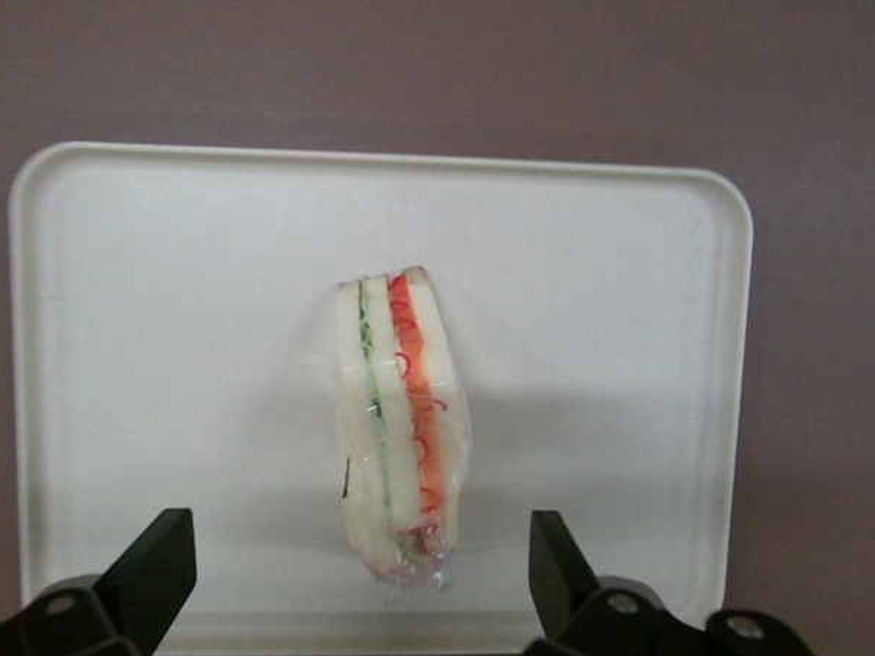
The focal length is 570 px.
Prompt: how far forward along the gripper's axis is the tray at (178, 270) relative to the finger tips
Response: approximately 14.2 centimeters

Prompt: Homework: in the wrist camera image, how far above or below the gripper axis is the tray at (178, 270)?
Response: 6.4 centimeters up

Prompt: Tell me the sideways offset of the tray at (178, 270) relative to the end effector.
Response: 10.6 centimeters left

